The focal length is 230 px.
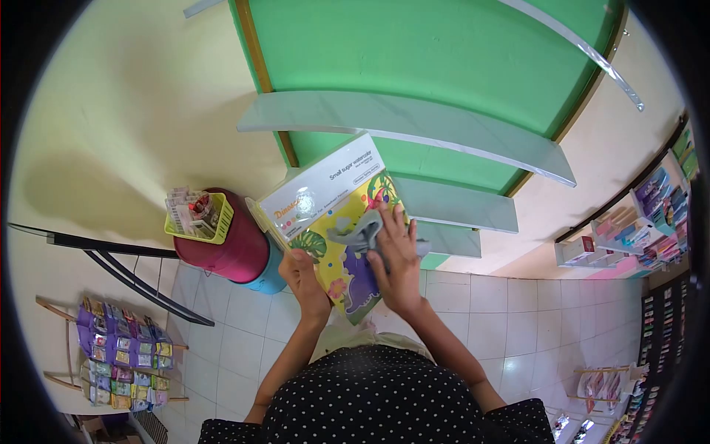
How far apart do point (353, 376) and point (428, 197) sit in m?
0.435

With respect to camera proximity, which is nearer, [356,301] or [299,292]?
[299,292]

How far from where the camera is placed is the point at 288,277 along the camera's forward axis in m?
0.251

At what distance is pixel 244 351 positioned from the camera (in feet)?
3.681

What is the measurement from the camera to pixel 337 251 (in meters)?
0.265

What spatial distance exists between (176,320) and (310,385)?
65.43 inches

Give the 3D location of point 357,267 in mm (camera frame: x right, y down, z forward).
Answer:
(1, 47, 286)

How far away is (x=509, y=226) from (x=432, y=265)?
85.1cm

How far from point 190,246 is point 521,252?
137.0cm

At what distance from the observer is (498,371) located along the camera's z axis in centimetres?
101.4

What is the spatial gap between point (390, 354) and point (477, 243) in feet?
1.951

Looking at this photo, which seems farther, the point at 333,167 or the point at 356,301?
the point at 356,301

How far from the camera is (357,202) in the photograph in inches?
10.72

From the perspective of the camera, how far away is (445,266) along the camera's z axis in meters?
1.221

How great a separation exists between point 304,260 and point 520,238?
3.039ft

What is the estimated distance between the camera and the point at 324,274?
0.852ft

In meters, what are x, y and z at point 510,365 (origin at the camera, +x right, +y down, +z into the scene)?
(0.990, 0.872, 1.021)

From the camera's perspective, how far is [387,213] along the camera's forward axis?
0.284 metres

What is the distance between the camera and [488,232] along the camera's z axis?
0.922 metres

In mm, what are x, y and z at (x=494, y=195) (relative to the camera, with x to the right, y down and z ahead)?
(370, -92, 527)
